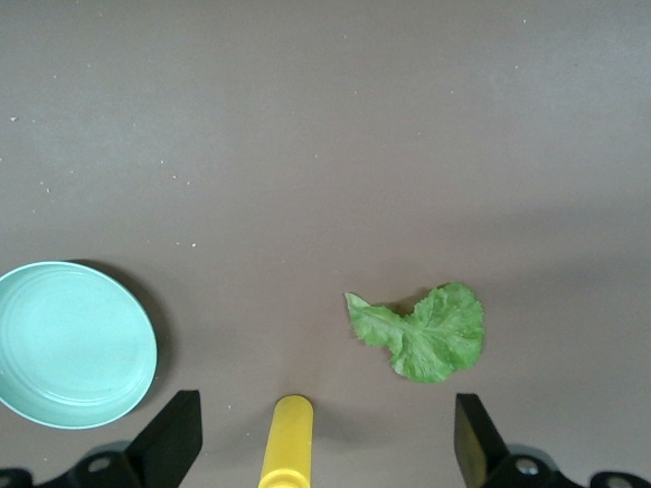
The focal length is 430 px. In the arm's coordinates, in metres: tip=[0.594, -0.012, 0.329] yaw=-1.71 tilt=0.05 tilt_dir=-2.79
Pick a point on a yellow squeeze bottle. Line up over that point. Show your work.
Yellow squeeze bottle: pixel (284, 485)
Going straight down, the gripper lands at: (341, 251)
Offset right in the picture ≈ -0.052 m
Offset up in the picture ≈ -0.188 m
Picture right, in the arm's axes = (cos(yaw), sin(yaw)) = (cos(-1.71), sin(-1.71)) = (-0.139, -0.990)
Picture up, in the arm's axes = (-sin(yaw), cos(yaw)) = (0.990, -0.139)
Move = offset right * picture right + offset up * picture up = -0.052 * (-0.139, -0.990) + (-0.188) * (0.990, -0.139) = (-0.179, 0.078) m
Goal = tip + move = (0.594, -0.012) + (-0.179, 0.078) = (0.415, 0.066) m
Distance to move = sqrt((-0.179)^2 + 0.078^2) = 0.195 m
Lined up already (within 0.02 m)? 0.195 >= 0.02, so no
